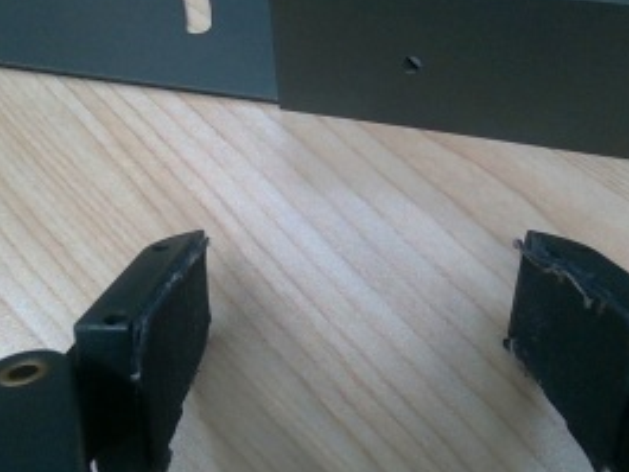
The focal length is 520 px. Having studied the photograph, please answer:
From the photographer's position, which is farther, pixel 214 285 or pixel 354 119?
pixel 354 119

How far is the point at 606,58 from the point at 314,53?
62 mm

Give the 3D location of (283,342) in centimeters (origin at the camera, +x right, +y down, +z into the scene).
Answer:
(-0.6, 2.2, 10.6)

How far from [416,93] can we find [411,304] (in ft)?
0.167

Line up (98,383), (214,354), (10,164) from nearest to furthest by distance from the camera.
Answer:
(98,383) < (214,354) < (10,164)

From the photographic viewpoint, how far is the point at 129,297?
0.070 meters

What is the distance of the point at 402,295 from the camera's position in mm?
111

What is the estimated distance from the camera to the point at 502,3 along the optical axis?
10.1cm

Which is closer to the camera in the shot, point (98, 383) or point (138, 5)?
point (98, 383)

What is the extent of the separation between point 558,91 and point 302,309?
0.075 m

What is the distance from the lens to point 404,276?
11.3cm

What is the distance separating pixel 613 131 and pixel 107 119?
0.128 metres

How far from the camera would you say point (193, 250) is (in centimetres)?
8.7

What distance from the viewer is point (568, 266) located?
2.87 inches

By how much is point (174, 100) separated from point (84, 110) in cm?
2.5

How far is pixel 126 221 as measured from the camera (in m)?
0.122

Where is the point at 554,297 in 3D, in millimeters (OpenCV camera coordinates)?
(35, 9, 75)

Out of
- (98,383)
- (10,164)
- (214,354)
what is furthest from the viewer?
(10,164)

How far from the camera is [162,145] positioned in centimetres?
13.3

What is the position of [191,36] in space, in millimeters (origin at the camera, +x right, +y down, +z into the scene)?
(-36, -59, 153)

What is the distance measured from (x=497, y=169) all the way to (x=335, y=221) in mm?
43

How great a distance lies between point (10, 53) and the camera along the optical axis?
0.150 metres

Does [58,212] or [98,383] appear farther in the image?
[58,212]
